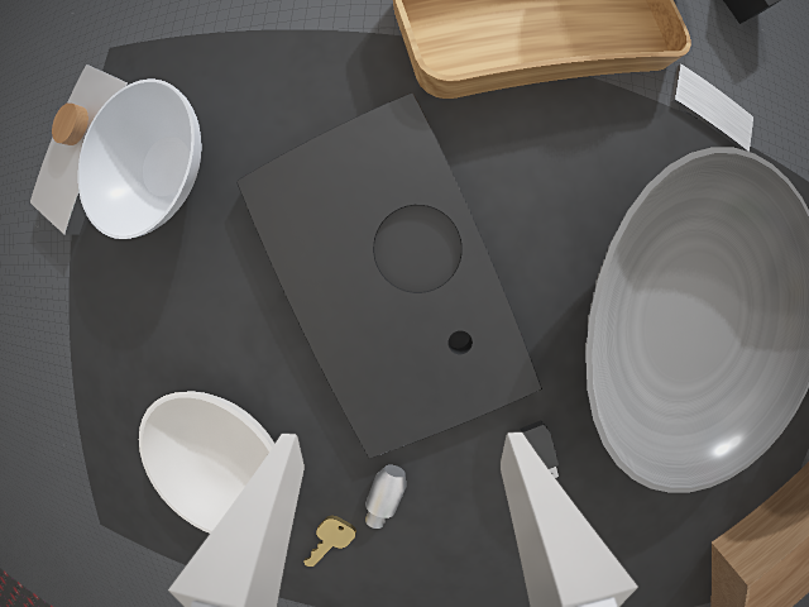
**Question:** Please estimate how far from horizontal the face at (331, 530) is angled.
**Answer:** 1°

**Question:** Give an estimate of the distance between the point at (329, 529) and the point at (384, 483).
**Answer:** 0.062 metres

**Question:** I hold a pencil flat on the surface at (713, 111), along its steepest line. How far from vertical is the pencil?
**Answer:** 90°

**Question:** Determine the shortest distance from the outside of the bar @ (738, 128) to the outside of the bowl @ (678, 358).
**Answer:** 0.039 metres

